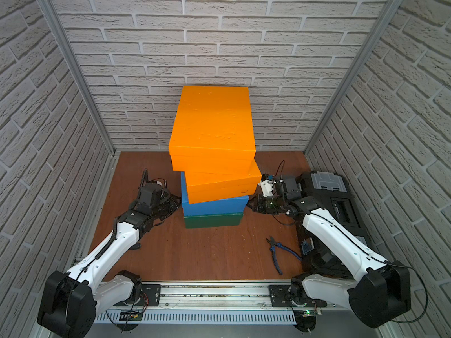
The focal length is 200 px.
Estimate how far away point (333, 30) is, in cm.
78.0
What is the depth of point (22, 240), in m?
0.637
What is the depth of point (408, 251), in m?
0.660
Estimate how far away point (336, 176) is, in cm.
89.0
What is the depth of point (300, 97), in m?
1.007
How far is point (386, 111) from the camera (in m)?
0.734
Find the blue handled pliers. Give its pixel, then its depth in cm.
(273, 244), 87.2 cm
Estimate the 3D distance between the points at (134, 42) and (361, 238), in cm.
112.8
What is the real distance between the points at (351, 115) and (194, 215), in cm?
82.6
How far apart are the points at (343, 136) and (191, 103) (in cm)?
75.3
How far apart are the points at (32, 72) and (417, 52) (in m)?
1.212
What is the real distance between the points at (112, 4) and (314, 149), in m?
1.192
